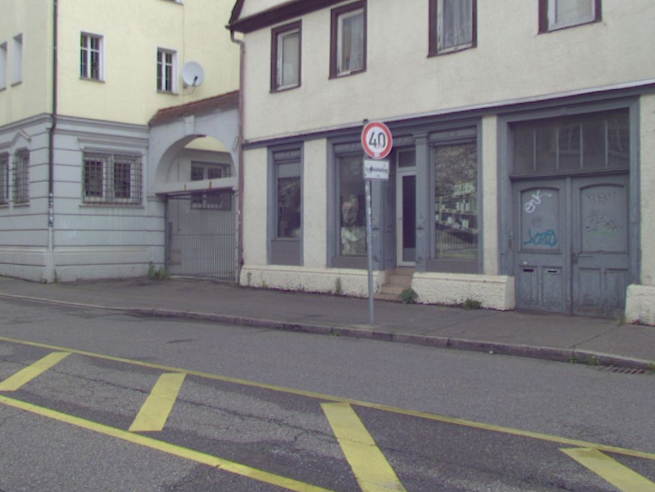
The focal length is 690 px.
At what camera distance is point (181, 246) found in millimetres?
21582

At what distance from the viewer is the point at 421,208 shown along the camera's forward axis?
45.7ft

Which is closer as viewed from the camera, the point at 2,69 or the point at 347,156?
the point at 347,156

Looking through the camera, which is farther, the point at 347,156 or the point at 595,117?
the point at 347,156

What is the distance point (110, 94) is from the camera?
19.6m

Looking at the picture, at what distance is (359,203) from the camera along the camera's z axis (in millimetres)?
15169

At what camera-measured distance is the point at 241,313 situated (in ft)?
41.4

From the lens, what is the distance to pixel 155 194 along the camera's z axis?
2046 centimetres

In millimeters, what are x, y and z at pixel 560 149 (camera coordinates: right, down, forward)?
(4003, -1622, 12215)

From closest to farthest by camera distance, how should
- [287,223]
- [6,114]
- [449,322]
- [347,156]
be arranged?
[449,322] < [347,156] < [287,223] < [6,114]

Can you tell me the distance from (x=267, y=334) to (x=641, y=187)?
20.5 feet

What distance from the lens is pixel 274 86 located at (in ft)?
55.1

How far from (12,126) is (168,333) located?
12.5 metres

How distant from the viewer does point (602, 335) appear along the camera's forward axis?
32.8 ft

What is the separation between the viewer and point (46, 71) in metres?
18.2

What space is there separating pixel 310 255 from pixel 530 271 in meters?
4.92

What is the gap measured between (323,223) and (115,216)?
24.6ft

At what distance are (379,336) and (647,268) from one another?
432cm

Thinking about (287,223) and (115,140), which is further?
(115,140)

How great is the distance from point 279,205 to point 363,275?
3367 mm

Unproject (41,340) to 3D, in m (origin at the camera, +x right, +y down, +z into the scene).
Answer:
(-4.00, 1.28, 9.43)

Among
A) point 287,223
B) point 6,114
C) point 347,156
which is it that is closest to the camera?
point 347,156

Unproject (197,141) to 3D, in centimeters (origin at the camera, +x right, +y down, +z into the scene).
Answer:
(-417, -325, 2176)
